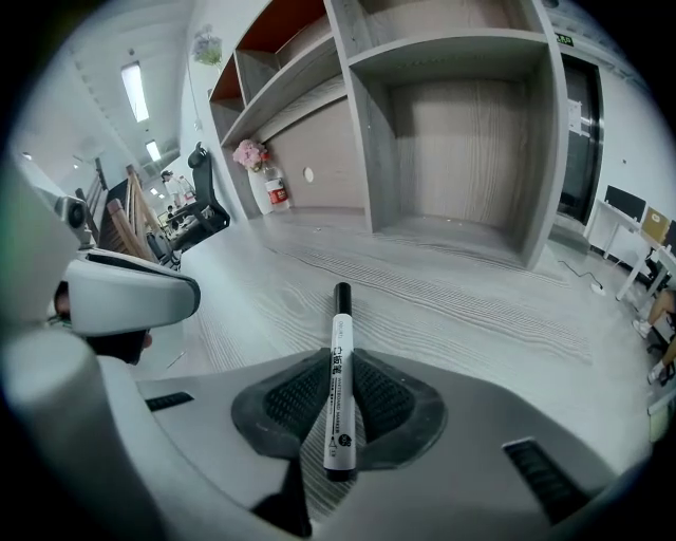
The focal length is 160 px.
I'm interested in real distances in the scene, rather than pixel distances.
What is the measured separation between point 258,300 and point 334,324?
4.59 inches

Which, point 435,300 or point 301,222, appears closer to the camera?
point 435,300

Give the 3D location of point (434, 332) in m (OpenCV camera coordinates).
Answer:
(0.075, 0.049, 0.114)

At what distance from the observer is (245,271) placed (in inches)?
9.96

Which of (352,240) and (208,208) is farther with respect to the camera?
(208,208)

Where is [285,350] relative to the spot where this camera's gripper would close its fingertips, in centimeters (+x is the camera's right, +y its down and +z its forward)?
(-4.1, 1.4, 1.9)

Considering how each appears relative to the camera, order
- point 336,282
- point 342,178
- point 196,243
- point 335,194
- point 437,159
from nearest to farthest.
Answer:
point 336,282
point 437,159
point 342,178
point 335,194
point 196,243

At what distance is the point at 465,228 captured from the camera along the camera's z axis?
23.4 cm

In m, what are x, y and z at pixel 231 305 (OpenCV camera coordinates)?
(-0.145, 0.045, 0.186)

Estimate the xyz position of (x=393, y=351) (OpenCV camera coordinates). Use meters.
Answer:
(0.039, 0.060, 0.110)

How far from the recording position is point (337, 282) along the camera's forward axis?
18.6 centimetres

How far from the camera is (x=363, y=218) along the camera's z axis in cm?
34.4

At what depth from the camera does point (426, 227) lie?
0.26 m

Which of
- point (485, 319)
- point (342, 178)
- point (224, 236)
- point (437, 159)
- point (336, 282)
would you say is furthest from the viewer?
point (224, 236)

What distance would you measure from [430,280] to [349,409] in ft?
0.47

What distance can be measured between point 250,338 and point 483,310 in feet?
0.73

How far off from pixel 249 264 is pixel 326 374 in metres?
0.25

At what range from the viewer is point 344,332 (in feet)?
0.38

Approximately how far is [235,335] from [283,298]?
0.223ft

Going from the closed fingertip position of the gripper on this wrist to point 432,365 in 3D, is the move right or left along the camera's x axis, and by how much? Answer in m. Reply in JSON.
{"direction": "right", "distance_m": 0.072}

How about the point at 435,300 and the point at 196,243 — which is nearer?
the point at 435,300

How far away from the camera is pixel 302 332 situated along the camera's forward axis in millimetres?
138

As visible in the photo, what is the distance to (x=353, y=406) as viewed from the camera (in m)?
0.09

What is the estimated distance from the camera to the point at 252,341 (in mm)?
137

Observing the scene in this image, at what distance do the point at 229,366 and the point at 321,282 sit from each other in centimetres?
13.1

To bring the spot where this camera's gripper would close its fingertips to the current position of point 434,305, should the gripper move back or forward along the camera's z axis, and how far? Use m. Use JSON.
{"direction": "forward", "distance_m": 0.027}

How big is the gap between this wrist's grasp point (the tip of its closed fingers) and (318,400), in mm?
37
